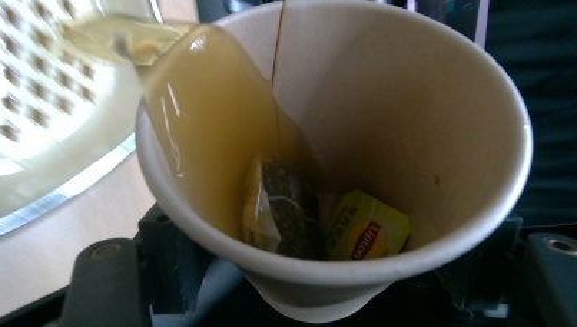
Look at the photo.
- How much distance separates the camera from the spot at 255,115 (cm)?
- That's 10.4 centimeters.
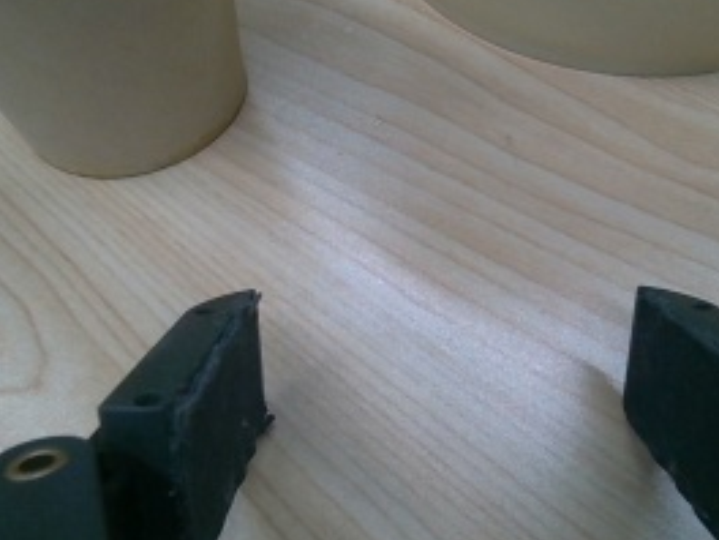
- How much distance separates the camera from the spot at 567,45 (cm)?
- That's 14.5 centimeters.
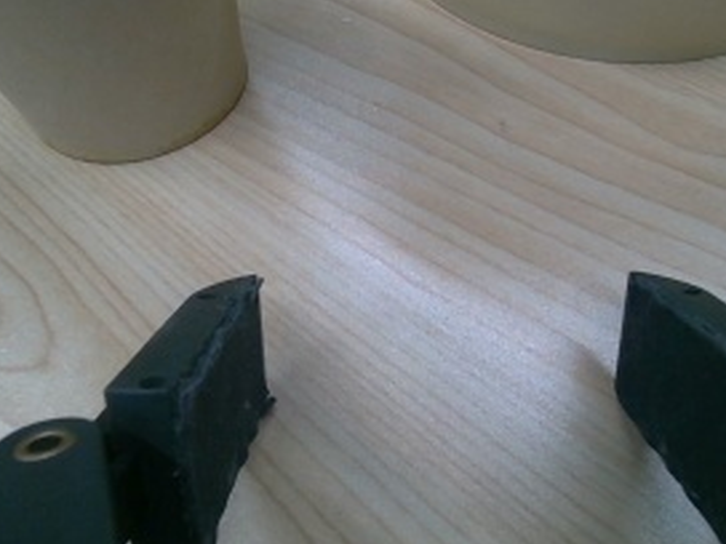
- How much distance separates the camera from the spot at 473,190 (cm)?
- That's 12.7 centimeters.
